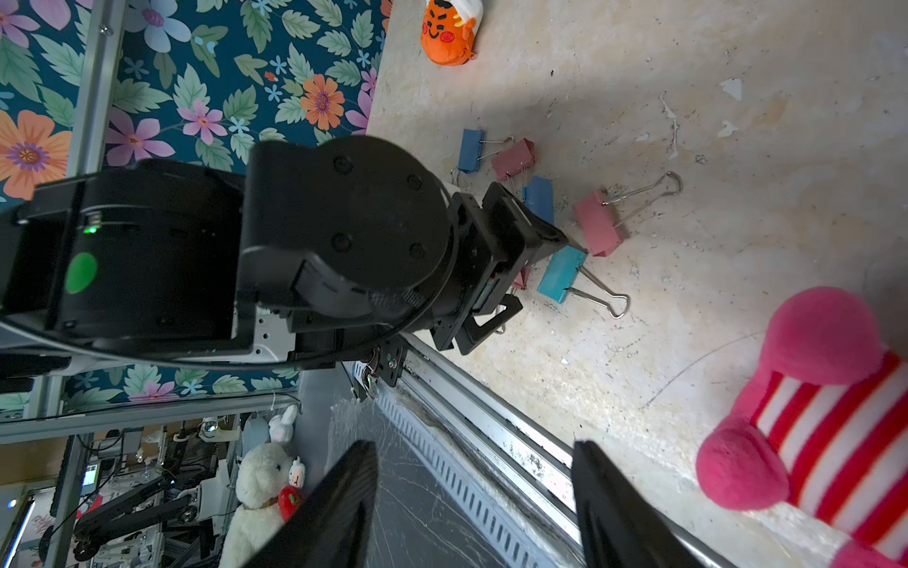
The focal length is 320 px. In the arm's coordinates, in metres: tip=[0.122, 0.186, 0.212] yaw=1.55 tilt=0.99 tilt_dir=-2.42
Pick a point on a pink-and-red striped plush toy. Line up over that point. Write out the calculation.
Pink-and-red striped plush toy: pixel (808, 444)
Going straight down, the gripper lands at: (671, 393)
Offset right in the image ≈ 0.069 m
Offset up in the image ≈ -0.010 m
Image right, in the arm's axes = (cos(yaw), sin(yaw)) = (cos(1.55), sin(1.55)) = (0.021, 1.000)
Image up, in the arm's axes = (-sin(yaw), cos(yaw)) = (-1.000, 0.021)
Move = offset right × image right + offset up × image up = 0.069 × (0.021, 1.000) + (-0.010) × (-1.000, 0.021) = (0.011, 0.069) m
Target = tip + move = (0.122, 0.186) + (0.011, 0.069) = (0.133, 0.255) m
Distance to move = √(0.011² + 0.069²) = 0.070 m
Lined up to begin with (within 0.02 m)? 0.070 ≥ 0.02, so no
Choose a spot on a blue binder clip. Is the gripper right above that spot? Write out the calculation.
Blue binder clip: pixel (556, 285)
Going straight down, the gripper lands at: (671, 393)
Offset right in the image ≈ -0.080 m
Offset up in the image ≈ 0.083 m
Image right, in the arm's axes = (cos(yaw), sin(yaw)) = (cos(1.55), sin(1.55)) = (0.021, 1.000)
Image up, in the arm's axes = (-sin(yaw), cos(yaw)) = (-1.000, 0.021)
Move = offset right × image right + offset up × image up = -0.080 × (0.021, 1.000) + 0.083 × (-1.000, 0.021) = (-0.085, -0.078) m
Target = tip + move = (0.122, 0.186) + (-0.085, -0.078) = (0.037, 0.108) m
Distance to move = √((-0.085)² + (-0.078)²) = 0.115 m
Lined up (within 0.02 m)? 0.115 ≥ 0.02, so no
